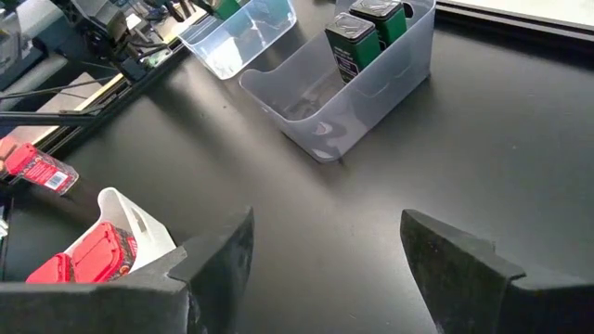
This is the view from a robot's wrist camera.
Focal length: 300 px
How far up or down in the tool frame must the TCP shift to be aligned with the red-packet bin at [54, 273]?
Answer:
The up/down offset of the red-packet bin at [54, 273] from the tool axis, in the end effector's frame, is 13.8 cm down.
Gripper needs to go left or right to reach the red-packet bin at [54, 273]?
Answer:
Left, judging by the image.
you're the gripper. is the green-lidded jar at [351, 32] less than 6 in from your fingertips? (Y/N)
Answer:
N
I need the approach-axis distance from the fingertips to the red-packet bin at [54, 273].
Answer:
13.8 cm along the approach axis.
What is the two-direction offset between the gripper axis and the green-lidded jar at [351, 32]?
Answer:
Go 4.2 cm to the right and 8.0 cm up.
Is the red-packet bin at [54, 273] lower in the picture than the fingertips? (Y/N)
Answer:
Y.
